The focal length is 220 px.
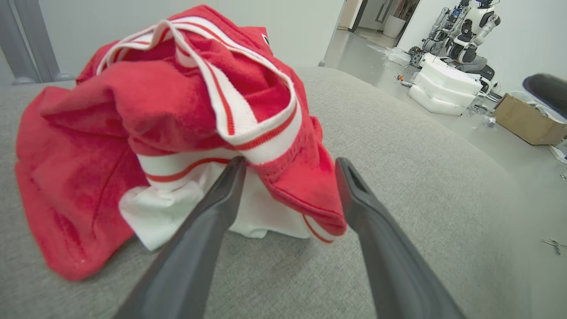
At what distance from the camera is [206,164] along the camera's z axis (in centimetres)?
11.7

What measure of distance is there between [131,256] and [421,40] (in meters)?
4.01

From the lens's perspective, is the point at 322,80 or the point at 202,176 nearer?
the point at 202,176

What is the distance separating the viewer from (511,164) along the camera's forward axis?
53.65 inches

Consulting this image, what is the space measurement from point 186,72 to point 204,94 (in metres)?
0.02

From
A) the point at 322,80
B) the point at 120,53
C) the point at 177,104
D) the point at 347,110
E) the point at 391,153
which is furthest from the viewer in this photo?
the point at 322,80

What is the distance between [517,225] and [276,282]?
32.1 cm

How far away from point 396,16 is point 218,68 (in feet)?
16.33

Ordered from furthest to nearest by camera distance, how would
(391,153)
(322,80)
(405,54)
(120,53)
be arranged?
(405,54)
(322,80)
(391,153)
(120,53)

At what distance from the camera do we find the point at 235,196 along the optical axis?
0.09m

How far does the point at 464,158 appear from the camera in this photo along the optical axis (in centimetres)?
33.3

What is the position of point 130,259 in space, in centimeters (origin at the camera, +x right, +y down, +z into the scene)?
(-8.0, 5.5, 11.0)

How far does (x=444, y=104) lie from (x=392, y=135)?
172.4 centimetres

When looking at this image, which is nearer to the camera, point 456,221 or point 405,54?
point 456,221

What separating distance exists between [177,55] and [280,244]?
122mm

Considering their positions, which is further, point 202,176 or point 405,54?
point 405,54

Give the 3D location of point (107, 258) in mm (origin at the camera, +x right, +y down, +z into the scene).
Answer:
(-90, 54, 107)

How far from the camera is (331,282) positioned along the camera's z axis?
132 mm

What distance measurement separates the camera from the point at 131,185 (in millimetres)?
112

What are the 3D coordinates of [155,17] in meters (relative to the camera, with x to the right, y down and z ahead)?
(-0.307, -0.324, 0.504)

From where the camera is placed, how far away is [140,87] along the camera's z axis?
0.266ft

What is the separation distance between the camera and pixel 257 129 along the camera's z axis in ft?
0.28

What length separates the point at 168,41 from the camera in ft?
0.37
